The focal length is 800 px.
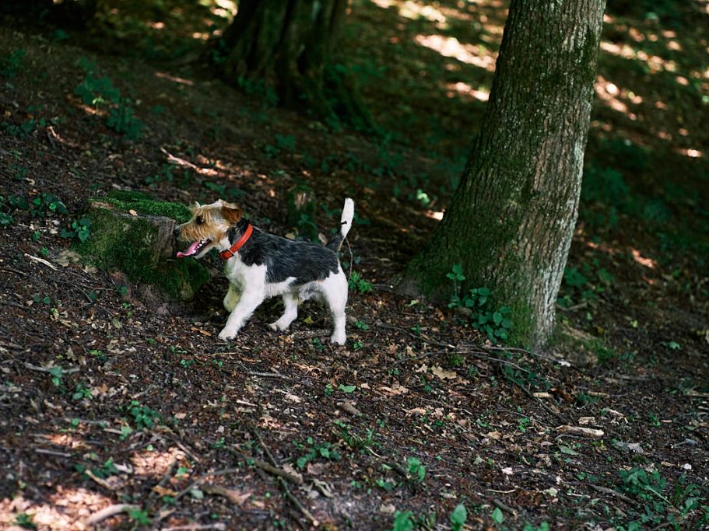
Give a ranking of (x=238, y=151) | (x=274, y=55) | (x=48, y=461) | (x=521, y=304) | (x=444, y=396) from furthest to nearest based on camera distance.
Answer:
(x=274, y=55) > (x=238, y=151) > (x=521, y=304) > (x=444, y=396) > (x=48, y=461)

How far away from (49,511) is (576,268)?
24.3ft

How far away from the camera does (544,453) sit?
6.09 m

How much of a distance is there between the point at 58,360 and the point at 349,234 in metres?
4.31

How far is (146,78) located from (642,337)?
736 centimetres

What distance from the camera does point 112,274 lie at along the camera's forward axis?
6.40 m

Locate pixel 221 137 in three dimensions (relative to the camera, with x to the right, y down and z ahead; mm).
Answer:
(-1698, -1639, 10254)

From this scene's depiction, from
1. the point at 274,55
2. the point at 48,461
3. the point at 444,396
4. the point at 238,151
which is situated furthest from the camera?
the point at 274,55

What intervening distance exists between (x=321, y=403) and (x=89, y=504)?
6.60 feet

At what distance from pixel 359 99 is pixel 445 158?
1650mm

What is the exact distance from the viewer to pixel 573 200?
7.72m

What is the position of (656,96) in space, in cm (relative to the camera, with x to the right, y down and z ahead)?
(666, -372, 1778)

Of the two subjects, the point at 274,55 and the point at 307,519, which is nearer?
the point at 307,519

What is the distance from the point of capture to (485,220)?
309 inches

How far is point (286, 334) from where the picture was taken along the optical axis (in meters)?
6.69

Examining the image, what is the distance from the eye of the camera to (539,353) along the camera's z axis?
7732mm

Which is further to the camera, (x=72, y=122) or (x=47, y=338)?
(x=72, y=122)

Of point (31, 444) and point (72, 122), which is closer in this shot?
point (31, 444)

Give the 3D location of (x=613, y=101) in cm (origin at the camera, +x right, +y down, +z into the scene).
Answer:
(559, -354, 1738)

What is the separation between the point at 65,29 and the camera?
499 inches

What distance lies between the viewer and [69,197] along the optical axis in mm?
6896

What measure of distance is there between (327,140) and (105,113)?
10.7ft

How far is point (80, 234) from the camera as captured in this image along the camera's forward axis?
20.7ft
